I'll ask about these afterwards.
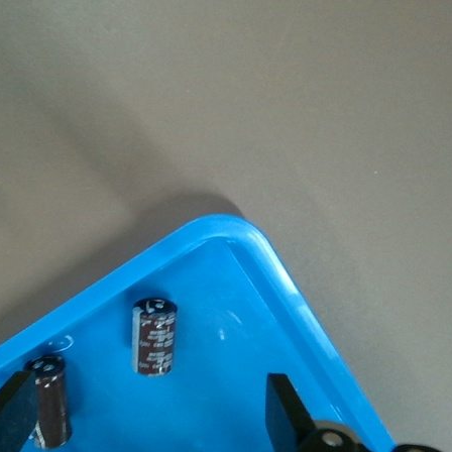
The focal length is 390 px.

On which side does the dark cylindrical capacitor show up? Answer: Left
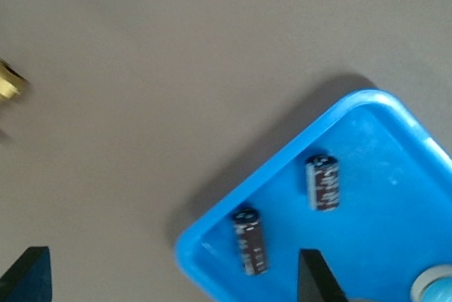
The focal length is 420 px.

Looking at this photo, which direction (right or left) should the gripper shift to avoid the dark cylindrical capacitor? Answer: Left
